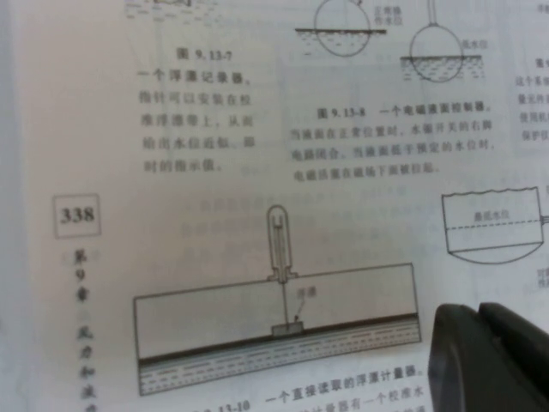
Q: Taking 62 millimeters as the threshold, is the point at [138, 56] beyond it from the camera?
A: Yes
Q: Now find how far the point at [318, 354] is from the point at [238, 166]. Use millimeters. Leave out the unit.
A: 51
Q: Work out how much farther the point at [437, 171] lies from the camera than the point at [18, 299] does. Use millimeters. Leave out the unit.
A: 27
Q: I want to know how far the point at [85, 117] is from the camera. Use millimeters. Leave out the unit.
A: 124
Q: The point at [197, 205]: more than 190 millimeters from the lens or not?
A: No
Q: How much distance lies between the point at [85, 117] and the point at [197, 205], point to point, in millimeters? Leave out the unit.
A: 34
